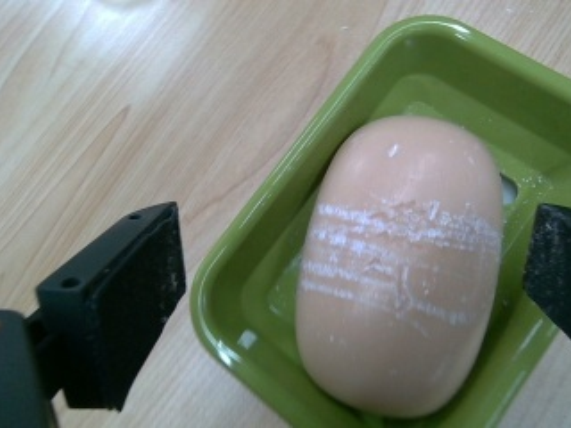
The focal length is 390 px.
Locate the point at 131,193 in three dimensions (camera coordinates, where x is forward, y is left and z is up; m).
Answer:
(0.174, 0.067, 0.009)

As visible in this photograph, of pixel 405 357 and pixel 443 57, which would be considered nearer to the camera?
pixel 405 357

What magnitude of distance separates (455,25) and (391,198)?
0.213 ft

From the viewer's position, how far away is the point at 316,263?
11.4 cm

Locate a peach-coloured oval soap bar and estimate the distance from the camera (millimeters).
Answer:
[400, 268], 104 millimeters

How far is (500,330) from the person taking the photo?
115mm

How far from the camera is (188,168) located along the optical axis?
170mm

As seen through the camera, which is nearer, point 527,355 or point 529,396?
point 527,355

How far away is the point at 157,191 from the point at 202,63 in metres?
0.062

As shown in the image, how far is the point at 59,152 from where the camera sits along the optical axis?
0.611ft

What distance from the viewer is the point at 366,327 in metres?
0.105

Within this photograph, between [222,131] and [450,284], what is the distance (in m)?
0.113

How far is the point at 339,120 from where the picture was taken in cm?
12.5

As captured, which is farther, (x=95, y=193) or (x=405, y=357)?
(x=95, y=193)

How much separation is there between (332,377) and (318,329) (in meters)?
0.014

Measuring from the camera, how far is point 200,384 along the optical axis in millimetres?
151

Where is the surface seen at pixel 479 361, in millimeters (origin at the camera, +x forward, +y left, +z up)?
(114, -59, -45)

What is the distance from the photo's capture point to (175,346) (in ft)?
0.512
